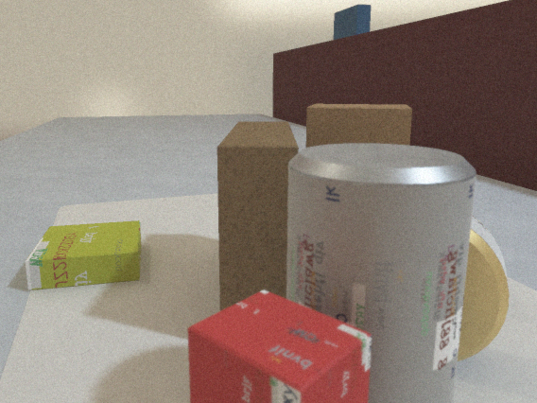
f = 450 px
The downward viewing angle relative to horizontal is 15 degrees.
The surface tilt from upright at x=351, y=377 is 0 degrees.
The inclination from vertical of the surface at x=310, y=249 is 0 degrees.
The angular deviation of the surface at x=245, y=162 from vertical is 0 degrees.
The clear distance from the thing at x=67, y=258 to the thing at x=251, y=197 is 7.2 cm.
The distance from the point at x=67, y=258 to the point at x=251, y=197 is 16.9 cm.
